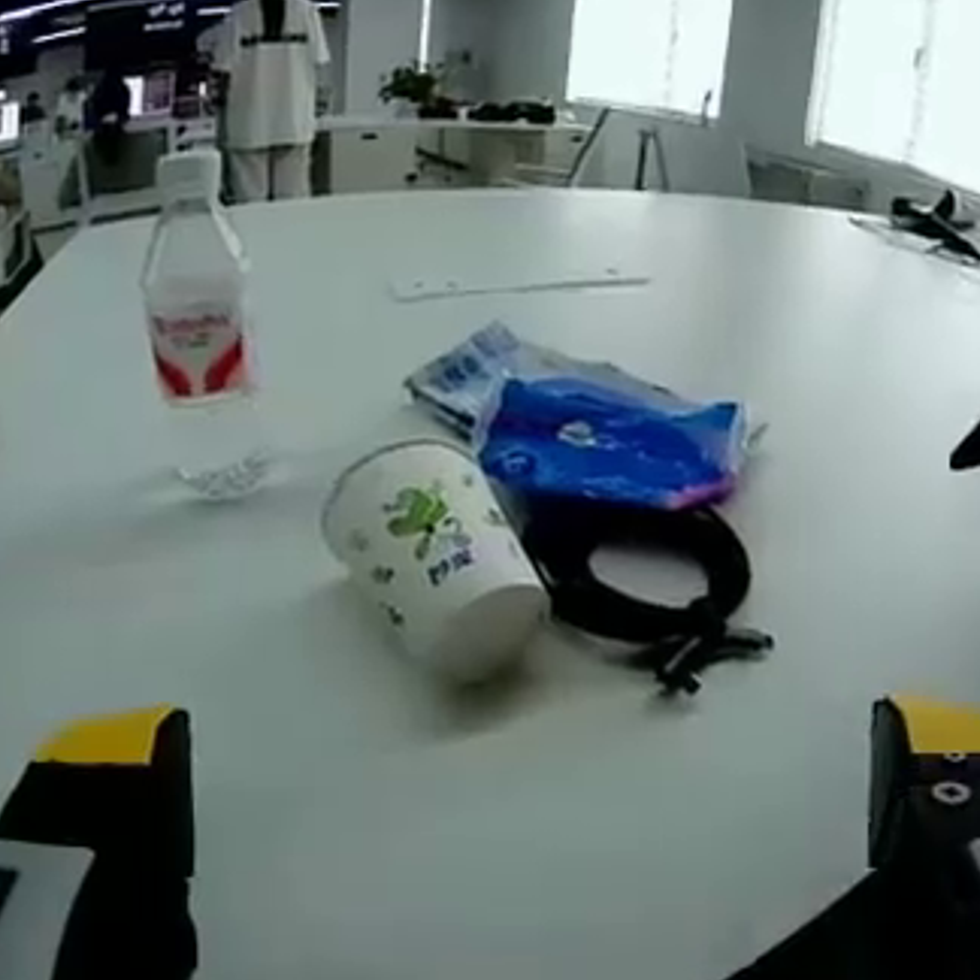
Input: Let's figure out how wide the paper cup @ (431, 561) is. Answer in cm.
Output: 5.8
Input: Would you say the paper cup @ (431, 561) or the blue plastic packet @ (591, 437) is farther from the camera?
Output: blue plastic packet
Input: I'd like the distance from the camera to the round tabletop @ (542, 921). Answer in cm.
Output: 15.1
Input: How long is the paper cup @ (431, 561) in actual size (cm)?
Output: 9.6
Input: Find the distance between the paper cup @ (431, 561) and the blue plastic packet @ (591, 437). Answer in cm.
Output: 14.6
